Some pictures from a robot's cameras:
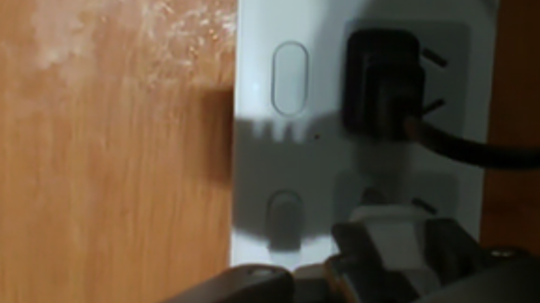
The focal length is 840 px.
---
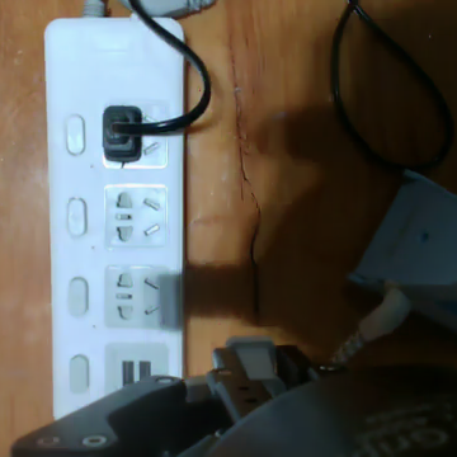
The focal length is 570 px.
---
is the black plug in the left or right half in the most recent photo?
left

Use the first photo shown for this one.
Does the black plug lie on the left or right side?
right

